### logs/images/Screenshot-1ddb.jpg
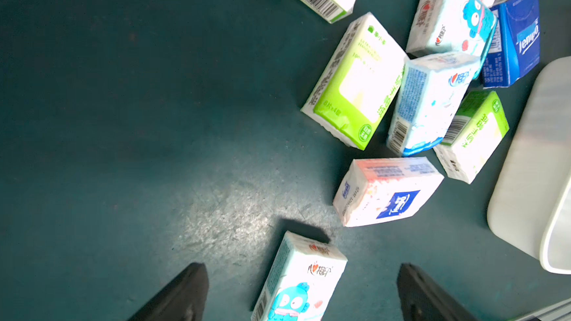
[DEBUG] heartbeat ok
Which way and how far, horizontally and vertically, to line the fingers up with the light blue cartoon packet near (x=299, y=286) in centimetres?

Left: 0 cm and down: 7 cm

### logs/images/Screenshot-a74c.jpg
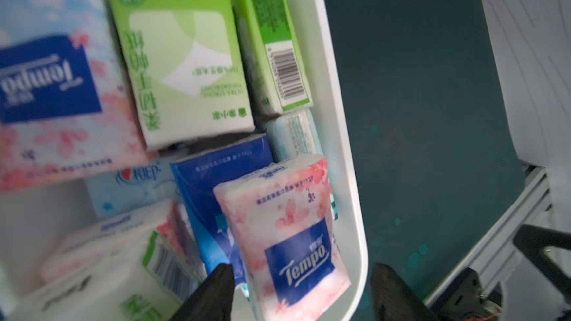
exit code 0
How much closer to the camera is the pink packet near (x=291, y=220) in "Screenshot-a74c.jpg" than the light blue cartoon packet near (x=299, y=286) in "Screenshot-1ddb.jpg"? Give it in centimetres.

6 cm

